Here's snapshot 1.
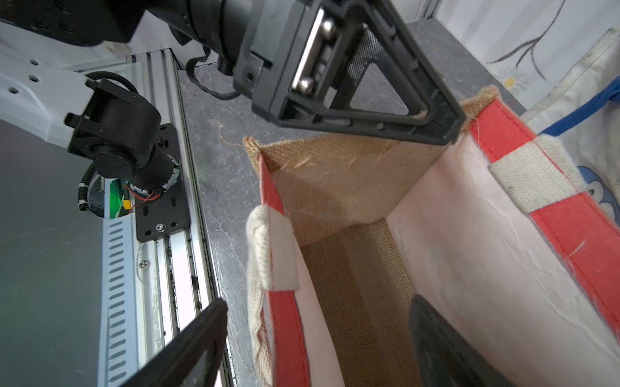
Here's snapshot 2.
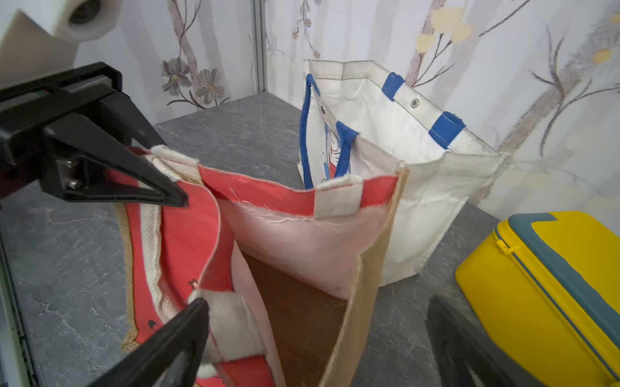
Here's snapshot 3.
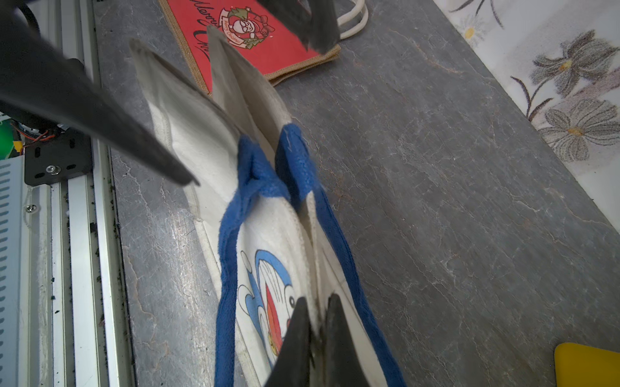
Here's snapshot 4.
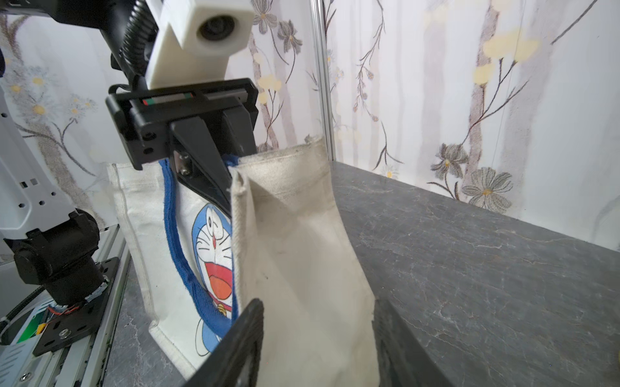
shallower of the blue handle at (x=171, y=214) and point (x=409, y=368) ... Point (x=409, y=368)
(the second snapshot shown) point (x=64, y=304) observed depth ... 31 cm
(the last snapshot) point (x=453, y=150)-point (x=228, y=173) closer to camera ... Point (x=228, y=173)
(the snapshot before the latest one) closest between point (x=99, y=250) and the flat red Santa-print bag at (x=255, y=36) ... Point (x=99, y=250)
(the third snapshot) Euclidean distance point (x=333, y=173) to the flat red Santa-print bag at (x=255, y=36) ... 28 cm
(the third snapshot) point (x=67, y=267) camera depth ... 27 cm
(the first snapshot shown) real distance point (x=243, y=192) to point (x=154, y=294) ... 18 cm
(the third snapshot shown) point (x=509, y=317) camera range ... 30 cm
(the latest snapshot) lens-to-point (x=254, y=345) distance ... 9 cm
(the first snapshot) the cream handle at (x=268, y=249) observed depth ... 11 cm
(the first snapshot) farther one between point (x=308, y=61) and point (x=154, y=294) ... Point (x=154, y=294)
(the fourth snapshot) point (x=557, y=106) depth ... 39 cm
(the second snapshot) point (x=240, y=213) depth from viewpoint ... 18 cm
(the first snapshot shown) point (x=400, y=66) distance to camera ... 11 cm
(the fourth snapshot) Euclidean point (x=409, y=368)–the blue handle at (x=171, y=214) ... 22 cm
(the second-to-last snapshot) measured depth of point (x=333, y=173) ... 34 cm
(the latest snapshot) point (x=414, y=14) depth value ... 55 cm
